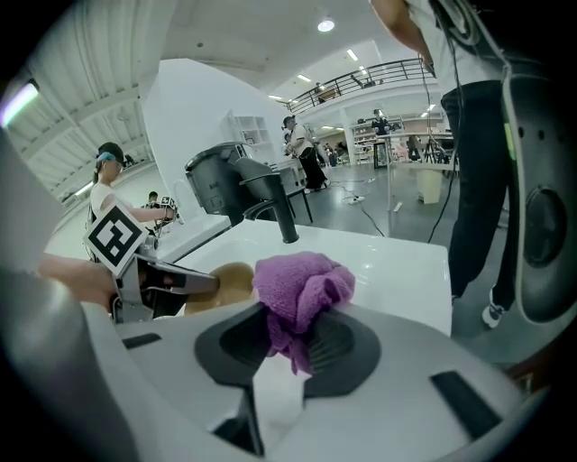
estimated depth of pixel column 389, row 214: 46.8 in.
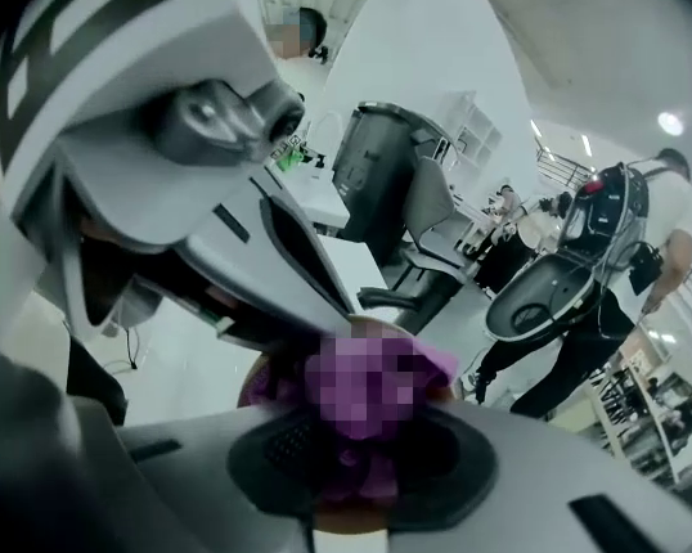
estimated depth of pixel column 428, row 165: 32.9 in.
